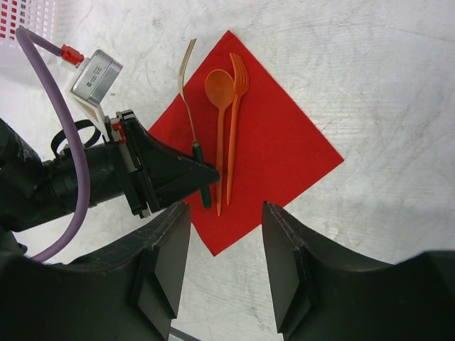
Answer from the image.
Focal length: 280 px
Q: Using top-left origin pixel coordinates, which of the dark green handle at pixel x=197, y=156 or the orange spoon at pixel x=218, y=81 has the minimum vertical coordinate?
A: the orange spoon
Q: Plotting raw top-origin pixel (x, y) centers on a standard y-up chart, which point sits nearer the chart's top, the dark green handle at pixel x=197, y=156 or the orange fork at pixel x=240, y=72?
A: the dark green handle
